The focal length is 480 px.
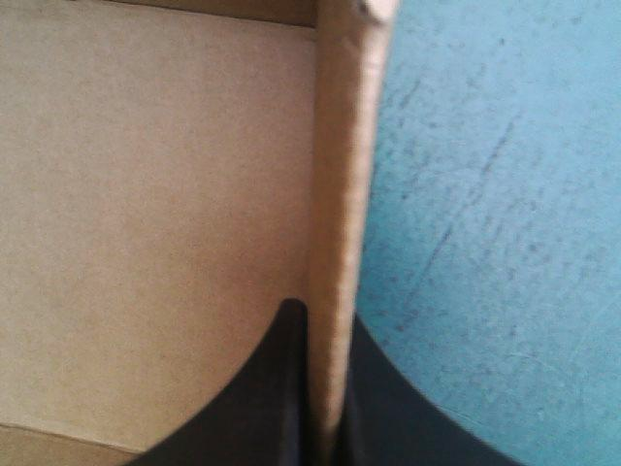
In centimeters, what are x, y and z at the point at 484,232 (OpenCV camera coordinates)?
(7.9, 1.0, 21.7)

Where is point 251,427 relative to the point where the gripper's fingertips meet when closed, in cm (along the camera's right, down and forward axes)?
(-0.9, -0.2, -5.4)

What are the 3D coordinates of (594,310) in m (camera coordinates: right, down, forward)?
(0.125, 0.044, 0.212)

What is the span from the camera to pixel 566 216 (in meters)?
0.213

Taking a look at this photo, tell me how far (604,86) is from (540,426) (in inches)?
5.98

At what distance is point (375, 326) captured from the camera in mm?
222

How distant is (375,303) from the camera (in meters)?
0.222

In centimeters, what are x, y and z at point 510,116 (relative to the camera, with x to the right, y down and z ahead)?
(9.0, -4.2, 21.5)

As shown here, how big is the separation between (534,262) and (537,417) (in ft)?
0.226

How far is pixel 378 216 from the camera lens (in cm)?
22.1

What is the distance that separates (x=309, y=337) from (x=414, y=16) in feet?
0.567

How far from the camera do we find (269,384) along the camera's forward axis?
0.081 meters

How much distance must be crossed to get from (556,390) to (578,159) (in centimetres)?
10.2

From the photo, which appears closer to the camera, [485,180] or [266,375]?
[266,375]

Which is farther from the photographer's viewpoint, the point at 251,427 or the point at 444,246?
the point at 444,246

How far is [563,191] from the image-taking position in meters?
0.213

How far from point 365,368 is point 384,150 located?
0.485 feet

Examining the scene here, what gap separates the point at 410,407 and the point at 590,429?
0.613ft

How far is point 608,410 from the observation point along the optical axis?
8.32 inches

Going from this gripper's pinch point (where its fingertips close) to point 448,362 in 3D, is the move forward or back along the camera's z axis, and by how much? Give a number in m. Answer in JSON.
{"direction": "forward", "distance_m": 0.096}

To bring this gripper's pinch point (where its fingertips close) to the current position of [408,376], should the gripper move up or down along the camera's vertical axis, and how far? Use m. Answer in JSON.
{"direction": "down", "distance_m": 0.044}

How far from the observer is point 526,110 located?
0.703 ft

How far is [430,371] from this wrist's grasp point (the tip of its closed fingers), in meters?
0.118

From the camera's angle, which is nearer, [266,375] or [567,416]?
[266,375]

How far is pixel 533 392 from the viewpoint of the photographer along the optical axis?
0.214 m
